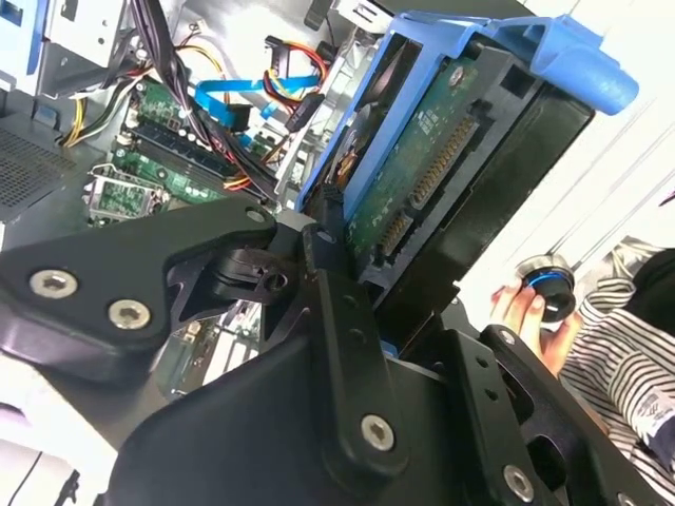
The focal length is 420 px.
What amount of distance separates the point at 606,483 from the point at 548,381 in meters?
0.027

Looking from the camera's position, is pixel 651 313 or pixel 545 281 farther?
pixel 651 313

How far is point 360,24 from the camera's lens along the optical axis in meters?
0.216

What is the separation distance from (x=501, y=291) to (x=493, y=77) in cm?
46.3

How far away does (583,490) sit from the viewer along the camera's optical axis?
0.080 metres

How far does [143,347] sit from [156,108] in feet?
1.260

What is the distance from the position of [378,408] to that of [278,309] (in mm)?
50

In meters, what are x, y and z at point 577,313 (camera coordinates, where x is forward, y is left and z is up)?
(0.469, -0.274, -0.071)

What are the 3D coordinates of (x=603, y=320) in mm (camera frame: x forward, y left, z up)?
(708, -458, -119)

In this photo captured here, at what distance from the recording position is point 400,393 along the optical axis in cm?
8.2

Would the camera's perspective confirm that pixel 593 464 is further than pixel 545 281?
No

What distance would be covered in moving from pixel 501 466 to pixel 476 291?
1.534 ft

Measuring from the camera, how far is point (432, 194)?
0.098m

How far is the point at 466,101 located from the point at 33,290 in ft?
0.290

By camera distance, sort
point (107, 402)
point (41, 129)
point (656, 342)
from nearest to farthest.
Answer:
point (107, 402) < point (41, 129) < point (656, 342)

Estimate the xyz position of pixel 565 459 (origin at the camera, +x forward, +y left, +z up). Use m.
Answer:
(0.089, -0.049, -0.045)

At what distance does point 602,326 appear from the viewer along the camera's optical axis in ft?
2.330

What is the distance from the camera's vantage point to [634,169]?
1.399 feet

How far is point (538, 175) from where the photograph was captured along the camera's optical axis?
0.089 m

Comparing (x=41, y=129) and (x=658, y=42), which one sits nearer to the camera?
(x=658, y=42)

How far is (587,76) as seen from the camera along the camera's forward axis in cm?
7.5

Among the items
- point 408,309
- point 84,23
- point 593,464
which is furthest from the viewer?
point 84,23

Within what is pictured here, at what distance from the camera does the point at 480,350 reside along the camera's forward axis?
0.315 feet
